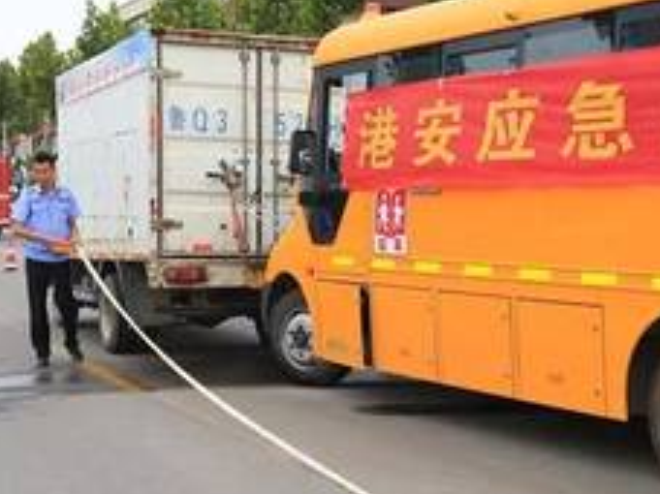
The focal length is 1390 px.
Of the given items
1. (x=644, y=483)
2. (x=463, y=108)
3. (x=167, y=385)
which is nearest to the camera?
(x=644, y=483)

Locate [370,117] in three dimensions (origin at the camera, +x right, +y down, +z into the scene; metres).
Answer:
(0.31, -0.96, 10.40)

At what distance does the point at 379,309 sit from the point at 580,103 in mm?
2664

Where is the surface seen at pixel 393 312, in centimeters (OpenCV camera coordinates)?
(46, 47, 1003)

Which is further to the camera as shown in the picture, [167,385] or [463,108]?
[167,385]

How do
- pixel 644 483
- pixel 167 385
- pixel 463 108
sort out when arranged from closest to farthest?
1. pixel 644 483
2. pixel 463 108
3. pixel 167 385

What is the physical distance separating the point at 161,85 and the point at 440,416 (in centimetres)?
449

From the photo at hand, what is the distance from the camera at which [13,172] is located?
57256 millimetres

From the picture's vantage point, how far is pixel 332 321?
1086cm

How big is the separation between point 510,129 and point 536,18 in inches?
27.7

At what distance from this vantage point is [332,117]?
10967 mm

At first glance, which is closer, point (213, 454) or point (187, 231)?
point (213, 454)

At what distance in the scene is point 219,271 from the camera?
42.6ft

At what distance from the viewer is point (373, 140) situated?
10.3 metres

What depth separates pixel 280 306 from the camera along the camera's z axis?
11.9 meters

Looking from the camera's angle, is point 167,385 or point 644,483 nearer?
point 644,483

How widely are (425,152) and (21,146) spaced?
7240cm

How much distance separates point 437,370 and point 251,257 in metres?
4.03

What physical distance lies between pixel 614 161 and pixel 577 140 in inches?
15.1

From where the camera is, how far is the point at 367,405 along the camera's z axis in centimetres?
1070

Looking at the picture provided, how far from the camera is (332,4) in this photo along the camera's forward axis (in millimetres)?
32711

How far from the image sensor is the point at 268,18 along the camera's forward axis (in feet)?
118

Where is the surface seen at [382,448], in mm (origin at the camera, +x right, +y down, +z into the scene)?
(332, 1285, 8791)
